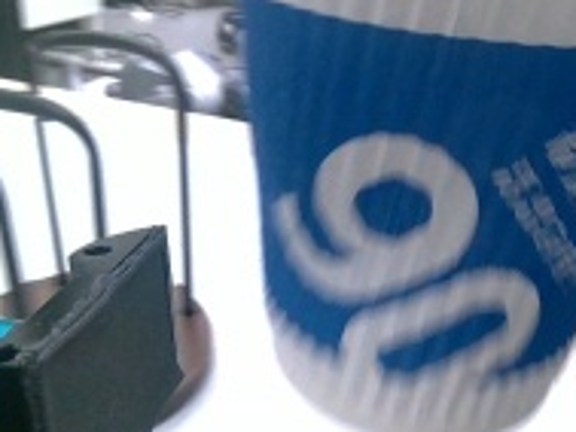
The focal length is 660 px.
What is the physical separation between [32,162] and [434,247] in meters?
0.455

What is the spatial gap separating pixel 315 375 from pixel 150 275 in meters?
0.039

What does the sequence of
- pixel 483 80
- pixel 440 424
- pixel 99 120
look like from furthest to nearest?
pixel 99 120
pixel 440 424
pixel 483 80

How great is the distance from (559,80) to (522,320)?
29mm

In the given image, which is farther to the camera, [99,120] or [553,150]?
[99,120]

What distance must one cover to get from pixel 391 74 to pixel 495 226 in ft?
0.064

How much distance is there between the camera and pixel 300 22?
6.4cm

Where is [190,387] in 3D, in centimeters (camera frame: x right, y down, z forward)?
(-4.0, 7.1, 27.6)

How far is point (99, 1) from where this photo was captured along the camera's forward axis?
268.0cm

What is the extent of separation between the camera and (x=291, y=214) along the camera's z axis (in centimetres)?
7.6

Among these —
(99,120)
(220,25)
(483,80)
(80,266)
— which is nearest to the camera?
(483,80)

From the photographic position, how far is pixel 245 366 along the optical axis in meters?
0.300

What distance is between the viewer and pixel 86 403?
0.301 feet

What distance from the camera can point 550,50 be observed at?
57 mm

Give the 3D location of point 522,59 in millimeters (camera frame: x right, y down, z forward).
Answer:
(21, -14, 58)

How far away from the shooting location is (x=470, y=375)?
0.256 ft

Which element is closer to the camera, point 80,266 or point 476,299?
point 476,299

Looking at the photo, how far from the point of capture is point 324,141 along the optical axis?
68mm

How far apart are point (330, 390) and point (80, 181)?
0.404 meters

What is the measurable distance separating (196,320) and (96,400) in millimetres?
215

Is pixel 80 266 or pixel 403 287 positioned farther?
pixel 80 266

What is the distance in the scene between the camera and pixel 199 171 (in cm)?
48.7

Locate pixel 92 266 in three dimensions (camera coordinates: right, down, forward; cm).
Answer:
(-3.0, 0.8, 10.7)
